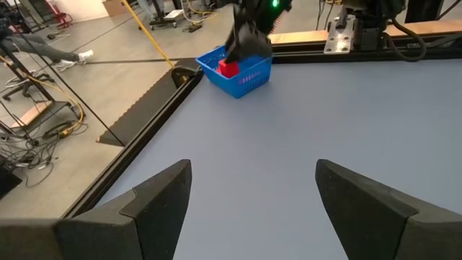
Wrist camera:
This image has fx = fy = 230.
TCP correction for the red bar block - left 0.020 m, up 0.015 m
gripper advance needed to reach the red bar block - 0.376 m
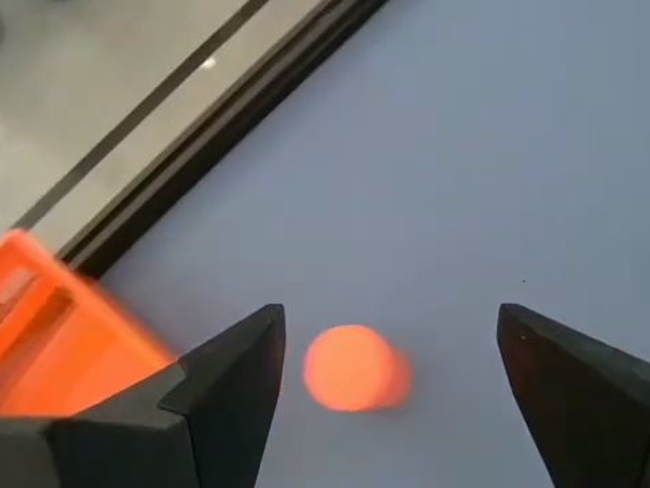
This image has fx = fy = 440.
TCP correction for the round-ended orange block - left 0.009 m, down 0.035 m
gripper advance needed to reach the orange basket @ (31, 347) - 0.114 m
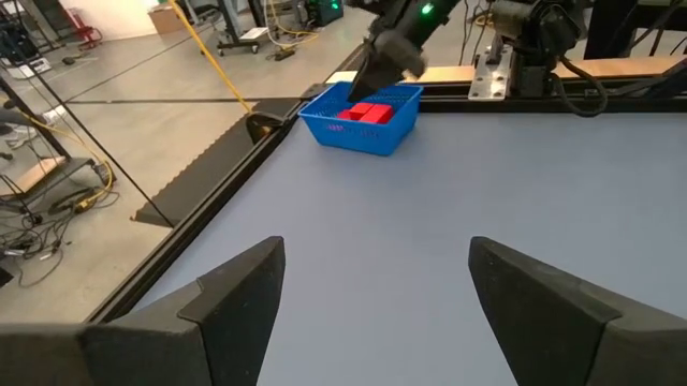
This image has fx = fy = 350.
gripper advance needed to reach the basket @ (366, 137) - 0.373 m
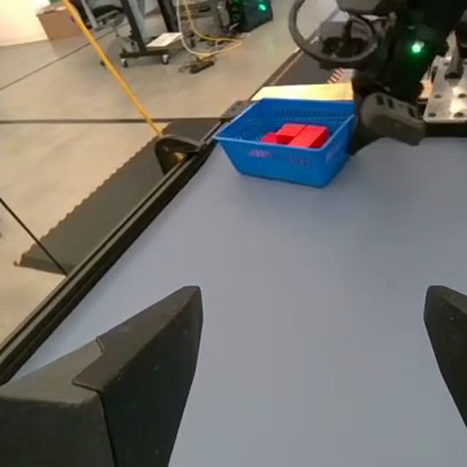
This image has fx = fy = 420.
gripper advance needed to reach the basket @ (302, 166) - 0.372 m
